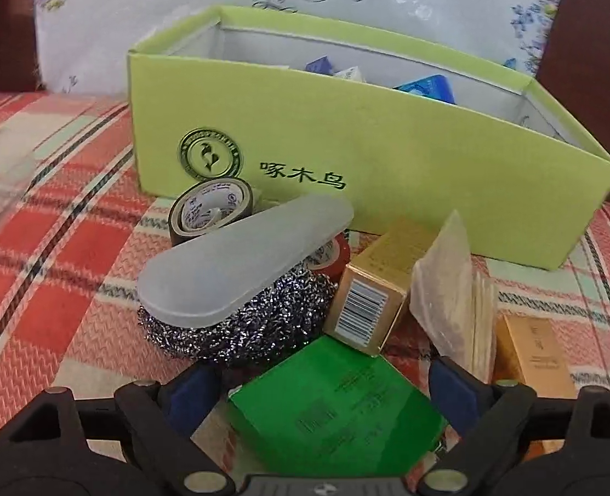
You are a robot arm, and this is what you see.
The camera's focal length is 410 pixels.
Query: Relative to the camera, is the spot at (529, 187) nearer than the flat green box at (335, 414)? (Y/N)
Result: N.
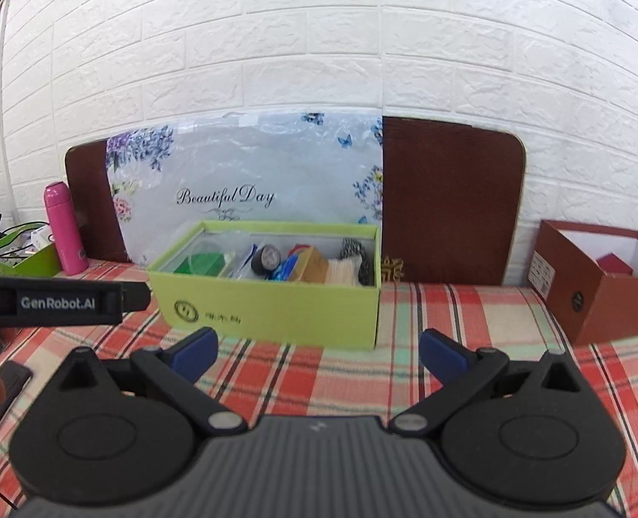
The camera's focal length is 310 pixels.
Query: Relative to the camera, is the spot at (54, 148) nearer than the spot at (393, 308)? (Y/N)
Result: N.
